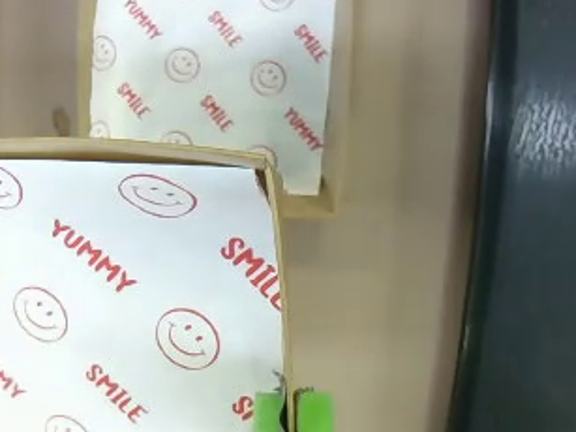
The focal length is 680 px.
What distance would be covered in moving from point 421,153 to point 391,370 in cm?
12.4

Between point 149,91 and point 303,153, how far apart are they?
0.087 meters

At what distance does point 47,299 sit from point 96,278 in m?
0.015

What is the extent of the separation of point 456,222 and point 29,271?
9.97 inches

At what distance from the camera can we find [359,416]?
0.386 meters

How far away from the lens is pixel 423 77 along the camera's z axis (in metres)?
0.338

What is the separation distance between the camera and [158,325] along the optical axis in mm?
150

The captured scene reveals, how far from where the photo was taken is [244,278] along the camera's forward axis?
0.142 meters

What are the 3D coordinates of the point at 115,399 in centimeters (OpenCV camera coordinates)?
(-4.2, 4.4, 15.8)

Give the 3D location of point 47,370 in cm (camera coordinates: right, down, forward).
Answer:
(-5.9, 3.8, 15.9)

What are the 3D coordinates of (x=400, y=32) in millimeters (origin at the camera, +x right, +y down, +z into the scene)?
(57, -93, 334)

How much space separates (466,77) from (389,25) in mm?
47

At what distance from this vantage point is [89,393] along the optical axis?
0.522 ft

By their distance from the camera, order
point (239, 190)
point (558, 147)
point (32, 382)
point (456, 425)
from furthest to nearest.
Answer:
point (456, 425) > point (558, 147) > point (32, 382) > point (239, 190)

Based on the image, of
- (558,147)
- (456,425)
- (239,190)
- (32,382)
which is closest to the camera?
(239,190)

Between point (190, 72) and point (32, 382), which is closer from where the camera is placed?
point (32, 382)

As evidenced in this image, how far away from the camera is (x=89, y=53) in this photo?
35.0cm

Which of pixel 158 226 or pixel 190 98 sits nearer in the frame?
pixel 158 226

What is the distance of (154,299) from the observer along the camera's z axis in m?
0.147

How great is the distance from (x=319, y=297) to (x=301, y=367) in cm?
4.4

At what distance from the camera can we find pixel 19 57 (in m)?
0.355

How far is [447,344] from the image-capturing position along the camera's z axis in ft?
1.215
